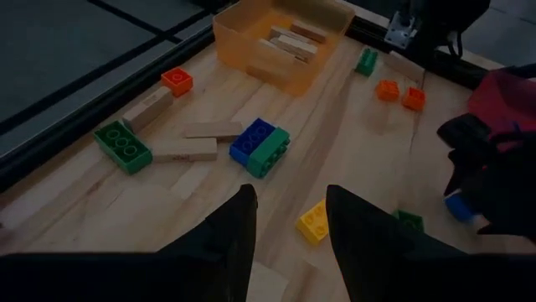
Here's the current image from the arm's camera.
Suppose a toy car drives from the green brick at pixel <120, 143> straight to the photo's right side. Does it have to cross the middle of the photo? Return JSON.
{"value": "yes"}

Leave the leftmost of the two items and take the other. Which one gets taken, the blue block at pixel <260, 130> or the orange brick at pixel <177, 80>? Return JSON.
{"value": "the blue block"}

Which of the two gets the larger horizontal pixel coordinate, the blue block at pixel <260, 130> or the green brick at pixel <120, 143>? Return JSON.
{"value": "the blue block"}

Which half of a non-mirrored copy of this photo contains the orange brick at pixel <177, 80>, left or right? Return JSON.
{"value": "left"}

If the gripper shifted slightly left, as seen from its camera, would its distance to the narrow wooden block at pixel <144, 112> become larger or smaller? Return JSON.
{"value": "smaller"}

